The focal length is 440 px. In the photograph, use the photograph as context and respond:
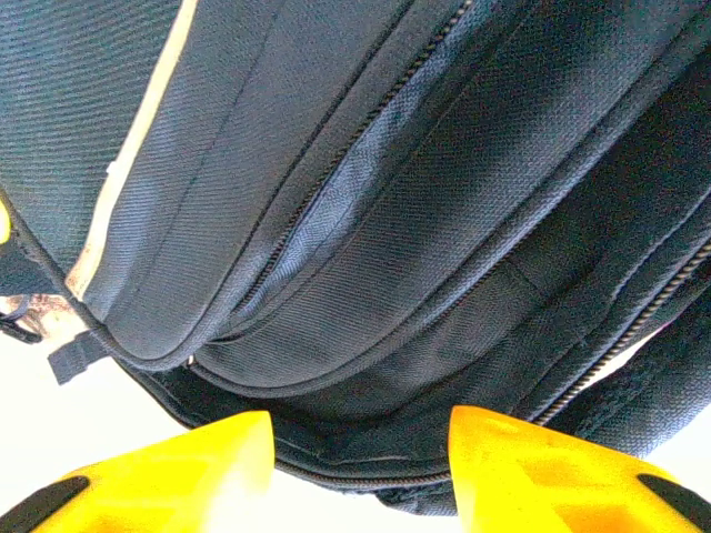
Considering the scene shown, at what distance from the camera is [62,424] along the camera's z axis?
346 mm

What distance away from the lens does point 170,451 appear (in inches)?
2.88

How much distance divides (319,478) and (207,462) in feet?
0.259

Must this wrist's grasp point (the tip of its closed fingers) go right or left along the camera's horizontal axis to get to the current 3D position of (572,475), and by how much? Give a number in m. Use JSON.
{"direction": "right", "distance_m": 0.033}

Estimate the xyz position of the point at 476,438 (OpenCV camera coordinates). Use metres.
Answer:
(0.021, 0.031, 0.077)

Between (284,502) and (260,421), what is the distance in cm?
20.0

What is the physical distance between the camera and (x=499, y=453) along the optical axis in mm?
70

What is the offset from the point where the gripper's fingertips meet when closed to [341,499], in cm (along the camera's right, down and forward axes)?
(-0.9, 8.9, 13.8)

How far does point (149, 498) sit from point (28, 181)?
0.150 meters

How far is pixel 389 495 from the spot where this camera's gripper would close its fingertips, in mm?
59

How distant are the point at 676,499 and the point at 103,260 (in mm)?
164

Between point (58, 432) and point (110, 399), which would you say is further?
point (58, 432)

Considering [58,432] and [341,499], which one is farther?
[58,432]

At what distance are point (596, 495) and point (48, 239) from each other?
0.186 metres

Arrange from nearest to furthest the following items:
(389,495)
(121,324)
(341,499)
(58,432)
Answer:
(389,495) < (121,324) < (341,499) < (58,432)

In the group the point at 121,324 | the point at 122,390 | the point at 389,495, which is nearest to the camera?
the point at 389,495

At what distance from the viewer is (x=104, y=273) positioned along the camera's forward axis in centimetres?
15.3

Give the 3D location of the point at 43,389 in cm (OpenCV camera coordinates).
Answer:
(-25.2, 9.9, 34.6)

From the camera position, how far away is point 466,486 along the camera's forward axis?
0.267 feet

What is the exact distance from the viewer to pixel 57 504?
5.9 centimetres

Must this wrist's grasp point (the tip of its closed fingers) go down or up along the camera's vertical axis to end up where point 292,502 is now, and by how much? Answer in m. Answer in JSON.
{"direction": "down", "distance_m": 0.101}

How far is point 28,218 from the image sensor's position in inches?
6.50

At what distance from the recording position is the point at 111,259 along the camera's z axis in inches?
5.86

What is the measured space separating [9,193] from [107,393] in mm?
190

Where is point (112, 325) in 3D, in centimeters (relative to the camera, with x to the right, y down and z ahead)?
(-9.1, 2.2, 16.1)

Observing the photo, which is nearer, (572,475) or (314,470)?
(572,475)

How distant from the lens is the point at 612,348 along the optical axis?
9.7cm
